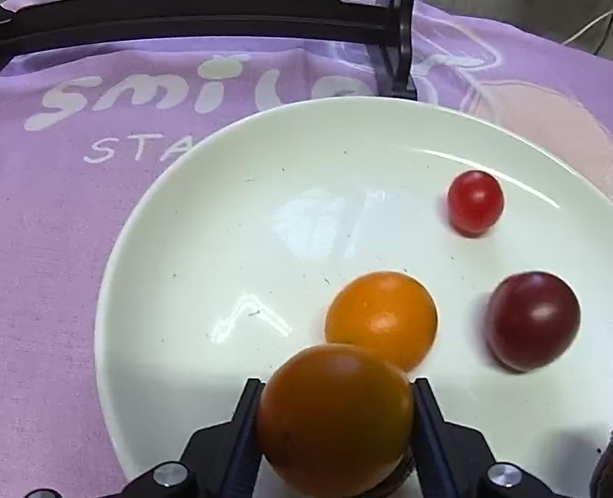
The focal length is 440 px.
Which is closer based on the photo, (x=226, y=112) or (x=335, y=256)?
(x=335, y=256)

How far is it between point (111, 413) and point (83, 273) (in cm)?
8.9

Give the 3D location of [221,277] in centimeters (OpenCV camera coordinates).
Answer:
(-3.5, 1.2, 18.2)

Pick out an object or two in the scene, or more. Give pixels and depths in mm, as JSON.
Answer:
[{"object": "black wooden stand", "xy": [169, 4], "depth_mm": 276}, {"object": "white plate", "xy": [197, 213], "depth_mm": 188}, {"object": "small red tomato", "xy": [475, 202], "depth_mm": 198}, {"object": "orange fruit", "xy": [335, 421], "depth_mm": 89}, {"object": "dark purple fruit", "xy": [533, 320], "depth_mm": 145}]

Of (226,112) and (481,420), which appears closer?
(481,420)

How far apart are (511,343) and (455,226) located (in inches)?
3.12

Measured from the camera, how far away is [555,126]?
283mm

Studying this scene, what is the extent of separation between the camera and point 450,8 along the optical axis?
850 millimetres

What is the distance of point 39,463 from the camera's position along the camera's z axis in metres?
0.13

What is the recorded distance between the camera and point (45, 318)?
0.548ft

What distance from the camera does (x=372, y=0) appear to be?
0.39m

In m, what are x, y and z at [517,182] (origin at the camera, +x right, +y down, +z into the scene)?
(0.118, -0.039, 0.227)

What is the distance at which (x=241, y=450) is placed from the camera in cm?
8.7

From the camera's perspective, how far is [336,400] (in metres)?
0.09

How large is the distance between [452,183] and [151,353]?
0.512 feet

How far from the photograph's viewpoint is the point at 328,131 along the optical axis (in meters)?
0.23
